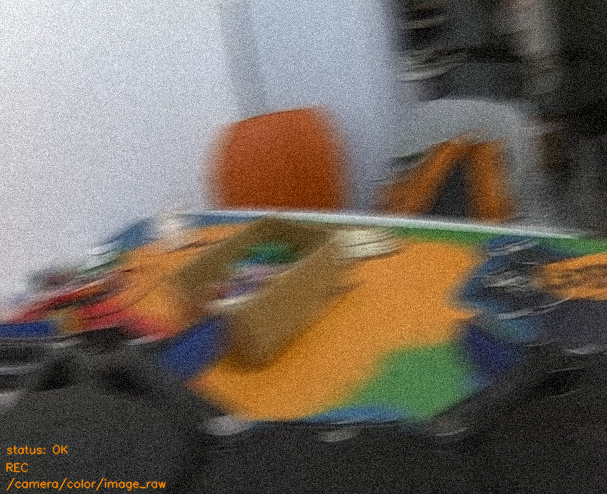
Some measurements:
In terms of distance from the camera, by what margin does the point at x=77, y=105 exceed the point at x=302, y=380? 41.7 cm
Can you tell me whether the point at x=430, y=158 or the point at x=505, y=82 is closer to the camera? the point at x=430, y=158
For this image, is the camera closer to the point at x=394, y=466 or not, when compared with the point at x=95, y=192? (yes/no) yes
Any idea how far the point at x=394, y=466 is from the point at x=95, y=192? 110.0 cm
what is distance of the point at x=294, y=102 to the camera 135.2 cm
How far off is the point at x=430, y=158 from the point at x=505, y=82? 251.4 cm
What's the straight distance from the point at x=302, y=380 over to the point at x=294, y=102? 117.4 cm
